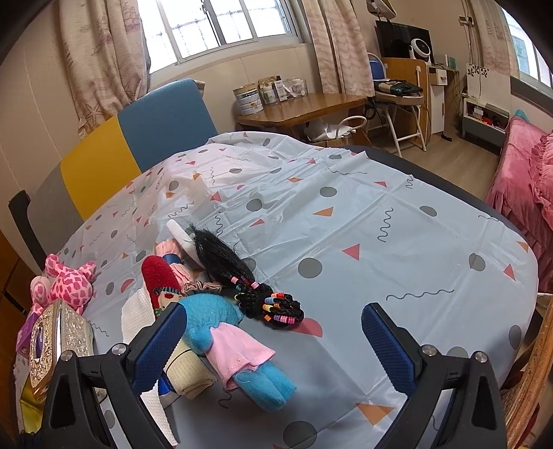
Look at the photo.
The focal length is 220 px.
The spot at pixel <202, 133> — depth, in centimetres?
85.0 cm.
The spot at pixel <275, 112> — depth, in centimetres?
91.8 cm.
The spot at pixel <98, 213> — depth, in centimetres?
62.7 cm.
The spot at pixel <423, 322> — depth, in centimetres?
17.1 cm.
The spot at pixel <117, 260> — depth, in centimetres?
41.4 cm.
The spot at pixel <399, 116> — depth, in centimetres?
146.8 cm.
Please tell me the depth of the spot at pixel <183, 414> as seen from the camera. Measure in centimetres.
15.1 cm.
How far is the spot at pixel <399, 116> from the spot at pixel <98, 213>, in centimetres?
212.0 cm.
